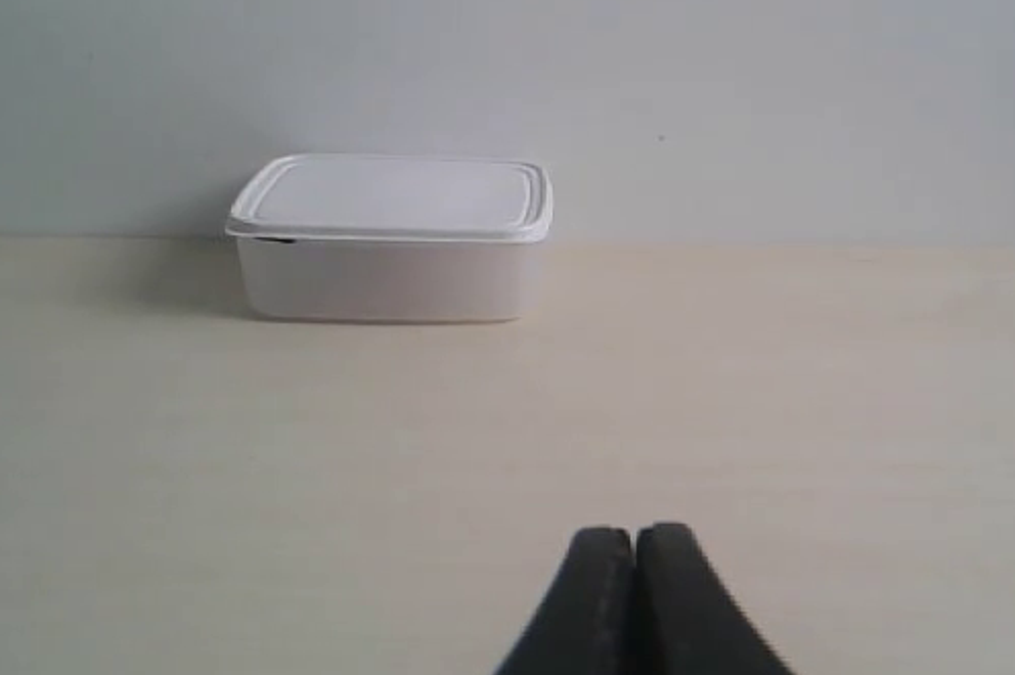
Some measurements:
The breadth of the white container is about 18 centimeters.
